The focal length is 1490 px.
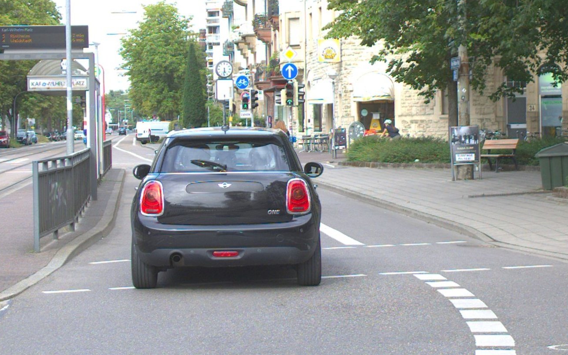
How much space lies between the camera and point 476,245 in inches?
765

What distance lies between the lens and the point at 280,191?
12.6m

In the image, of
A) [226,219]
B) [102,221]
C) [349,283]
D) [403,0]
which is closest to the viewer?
[226,219]

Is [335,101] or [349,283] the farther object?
[335,101]

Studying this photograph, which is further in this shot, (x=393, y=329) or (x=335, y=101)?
(x=335, y=101)

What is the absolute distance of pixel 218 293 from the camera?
42.8 ft

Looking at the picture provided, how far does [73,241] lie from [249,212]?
19.1ft

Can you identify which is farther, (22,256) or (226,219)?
(22,256)

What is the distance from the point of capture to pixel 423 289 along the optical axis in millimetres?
13194

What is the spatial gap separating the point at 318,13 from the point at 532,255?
207 feet

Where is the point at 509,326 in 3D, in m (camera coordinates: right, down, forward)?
(1.62, 1.07, 10.80)

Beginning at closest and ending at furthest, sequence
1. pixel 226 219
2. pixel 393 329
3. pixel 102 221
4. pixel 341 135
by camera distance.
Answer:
pixel 393 329, pixel 226 219, pixel 102 221, pixel 341 135

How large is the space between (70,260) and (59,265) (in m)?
0.36

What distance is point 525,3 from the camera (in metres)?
29.2

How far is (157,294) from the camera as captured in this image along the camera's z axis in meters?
12.9

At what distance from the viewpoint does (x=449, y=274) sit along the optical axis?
14.5 meters

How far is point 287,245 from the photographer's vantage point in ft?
40.9

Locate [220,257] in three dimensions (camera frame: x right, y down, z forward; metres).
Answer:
(-0.53, 0.66, 12.41)

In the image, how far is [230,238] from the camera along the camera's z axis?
12419 millimetres

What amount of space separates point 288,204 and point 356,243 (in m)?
6.85

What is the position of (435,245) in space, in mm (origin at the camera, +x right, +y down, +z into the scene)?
(1957, 864, 19296)

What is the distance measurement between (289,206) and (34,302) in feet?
7.63

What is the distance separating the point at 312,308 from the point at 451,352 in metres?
2.42
